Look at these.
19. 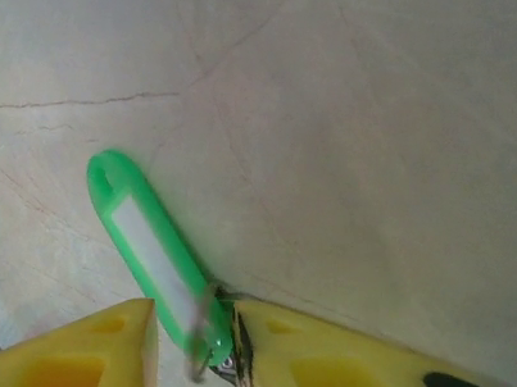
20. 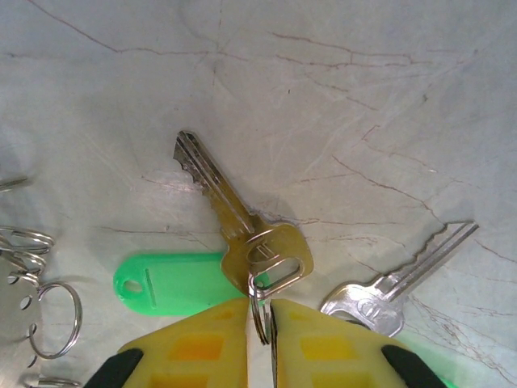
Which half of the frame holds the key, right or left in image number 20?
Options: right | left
right
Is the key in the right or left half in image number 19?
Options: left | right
left
